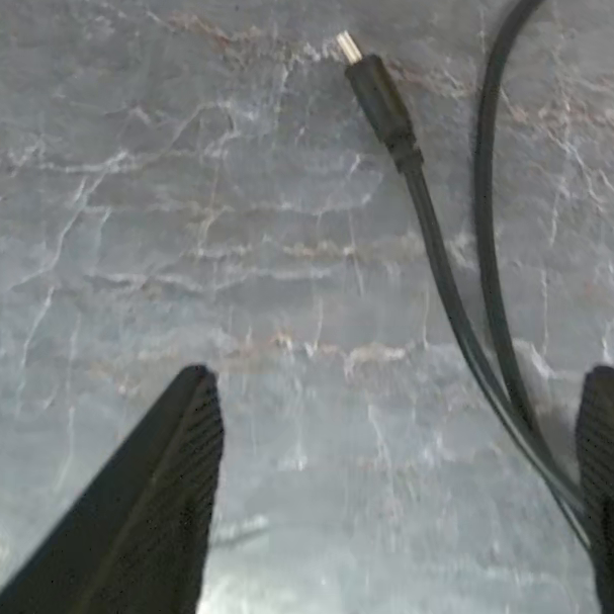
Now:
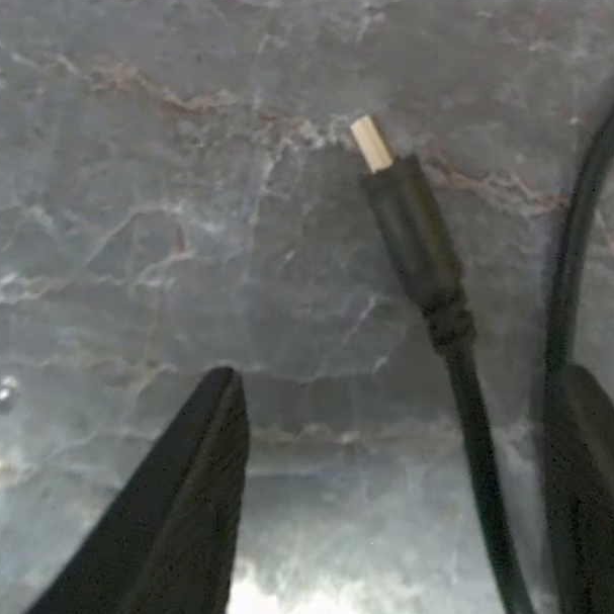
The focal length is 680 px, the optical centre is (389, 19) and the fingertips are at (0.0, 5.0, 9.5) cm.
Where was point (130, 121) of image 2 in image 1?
[195, 50]
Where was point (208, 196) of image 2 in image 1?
[247, 95]
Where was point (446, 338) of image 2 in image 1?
[406, 161]
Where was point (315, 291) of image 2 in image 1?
[319, 154]
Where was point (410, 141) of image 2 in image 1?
[375, 51]
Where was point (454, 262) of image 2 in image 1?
[407, 120]
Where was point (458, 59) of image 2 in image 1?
out of view
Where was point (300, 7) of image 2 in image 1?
out of view
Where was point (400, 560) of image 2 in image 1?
[388, 333]
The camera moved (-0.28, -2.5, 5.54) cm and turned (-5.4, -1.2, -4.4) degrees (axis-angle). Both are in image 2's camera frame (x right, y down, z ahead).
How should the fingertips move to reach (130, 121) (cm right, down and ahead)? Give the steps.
Match in image 1: (195, 50)
Lens distortion: small
Corrected for the turn = (195, 50) rotated by (5.4, 1.2, 4.4) degrees = (211, -28)
Shift in y = -28 - 121 = -149 px
Pixels from centre = -28 - 19 = -47 px
Depth = (focal length * move down - pixels from centre * move ahead) / shift = (680 * (-2.5) - (-47) * 5.54) / (-149) = (-1700 - (-260.38)) / (-149) = -1439.62 / (-149) = 9.7 cm
Right of the camera = (x - centre x) * depth / focal length = (130 - 389) * 9.7 / 680 = -3.7 cm
Down from the camera = (y - centre y) * depth / focal length = (121 - 19) * 9.7 / 680 = 1.5 cm
From the fingertips = (right, down, depth) - fingertips = (-3.7, 1.5, 9.7) - (0.0, 5.0, 9.5) = (-3.7, -3.5, 0.2) cm
Would the fingertips close on that exact spot? no
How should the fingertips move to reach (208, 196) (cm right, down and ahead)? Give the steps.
Match in image 1: (247, 95)
Lens distortion: small
Corrected for the turn = (247, 95) rotated by (5.4, 1.2, 4.4) degrees = (260, 20)
Shift in y = 20 - 196 = -176 px
Pixels from centre = 20 - 19 = 1 px
Depth = (focal length * move down - pixels from centre * move ahead) / shift = (680 * (-2.5) - 1 * 5.54) / (-176) = (-1700 - 5.54) / (-176) = -1705.54 / (-176) = 9.7 cm
Right of the camera = (x - centre x) * depth / focal length = (208 - 389) * 9.7 / 680 = -2.6 cm
Down from the camera = (y - centre y) * depth / focal length = (196 - 19) * 9.7 / 680 = 2.5 cm
From the fingertips = (right, down, depth) - fingertips = (-2.6, 2.5, 9.7) - (0.0, 5.0, 9.5) = (-2.6, -2.5, 0.2) cm
Would the fingertips close on that exact spot? no
